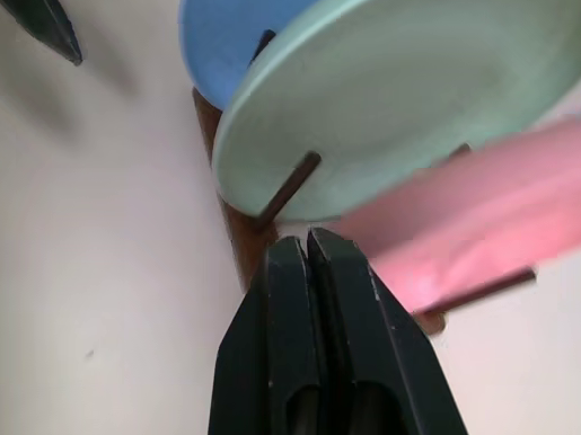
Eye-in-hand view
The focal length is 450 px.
What's the depth of point (553, 11) in this frame in mm?
Answer: 198 mm.
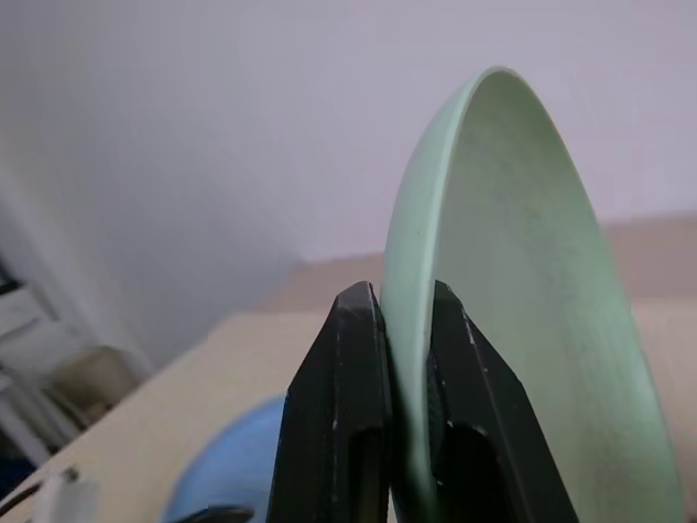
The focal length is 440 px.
What's the depth of point (361, 374) in this frame in mm?
Answer: 62 mm.
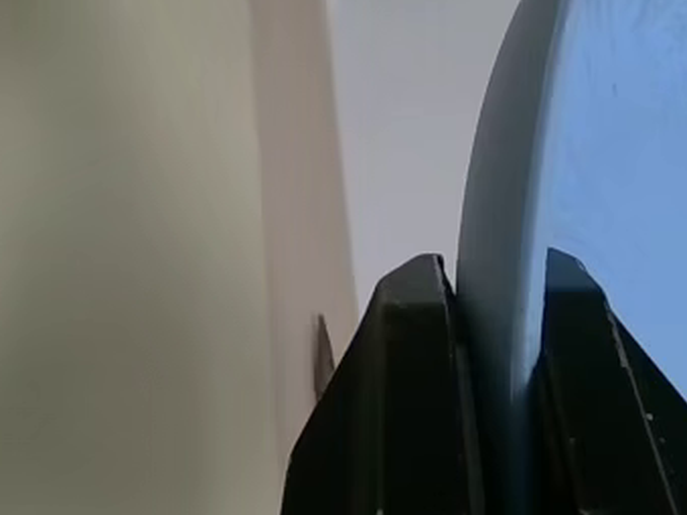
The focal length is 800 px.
What's the depth of point (578, 461) in this frame in mm?
Answer: 62 mm.
